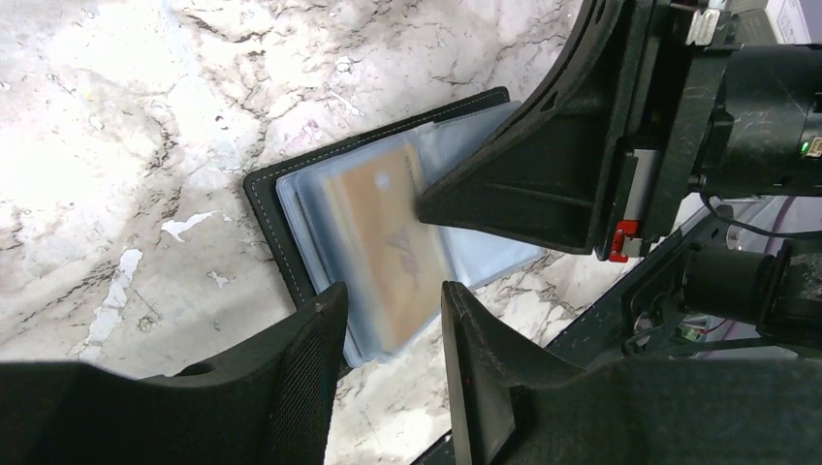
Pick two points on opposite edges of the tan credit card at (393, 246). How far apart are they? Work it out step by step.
True span: about 8.5 cm
Edges: (370, 161), (416, 330)
Span in the image = sqrt((416 - 370)^2 + (330 - 161)^2) = 175 px
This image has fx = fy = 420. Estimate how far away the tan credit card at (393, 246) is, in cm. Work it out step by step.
Distance = focal length * true span / span in the image = 420 * 8.5 / 175 = 20.4 cm
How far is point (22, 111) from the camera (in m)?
0.134
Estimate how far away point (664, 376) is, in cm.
3.3
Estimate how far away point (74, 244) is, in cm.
14.5
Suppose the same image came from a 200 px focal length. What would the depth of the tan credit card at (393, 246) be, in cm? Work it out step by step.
Distance = focal length * true span / span in the image = 200 * 8.5 / 175 = 9.7 cm
